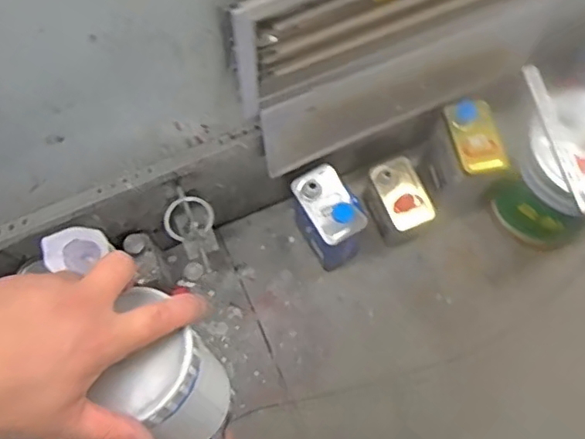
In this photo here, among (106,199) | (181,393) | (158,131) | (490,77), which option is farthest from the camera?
(490,77)

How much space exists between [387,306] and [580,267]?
1.777ft

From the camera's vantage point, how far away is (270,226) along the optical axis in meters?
1.579

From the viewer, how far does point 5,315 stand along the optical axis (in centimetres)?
32.6

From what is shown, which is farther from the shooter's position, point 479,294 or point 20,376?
point 479,294

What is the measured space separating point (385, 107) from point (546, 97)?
38.7cm

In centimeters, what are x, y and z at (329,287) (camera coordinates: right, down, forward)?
(9.6, 17.6, 153.0)

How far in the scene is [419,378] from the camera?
1.447 m

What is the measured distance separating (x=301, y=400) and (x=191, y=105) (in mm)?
806

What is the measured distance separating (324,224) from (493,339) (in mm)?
550

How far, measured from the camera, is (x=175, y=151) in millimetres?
1141

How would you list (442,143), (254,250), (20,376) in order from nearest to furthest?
(20,376) → (442,143) → (254,250)

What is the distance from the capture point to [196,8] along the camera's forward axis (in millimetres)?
810

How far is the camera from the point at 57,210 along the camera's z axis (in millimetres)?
1133

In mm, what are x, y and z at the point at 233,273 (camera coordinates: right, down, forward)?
(-155, 144, 1570)

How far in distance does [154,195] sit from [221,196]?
0.185 metres

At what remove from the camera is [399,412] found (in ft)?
4.685

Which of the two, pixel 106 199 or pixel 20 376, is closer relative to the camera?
pixel 20 376

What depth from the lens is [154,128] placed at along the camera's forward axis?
1.030 metres

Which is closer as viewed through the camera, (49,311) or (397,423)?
(49,311)

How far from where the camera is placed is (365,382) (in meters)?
1.461

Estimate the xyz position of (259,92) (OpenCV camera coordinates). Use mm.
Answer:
(-56, -213, 995)

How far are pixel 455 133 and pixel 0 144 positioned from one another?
94.2 centimetres
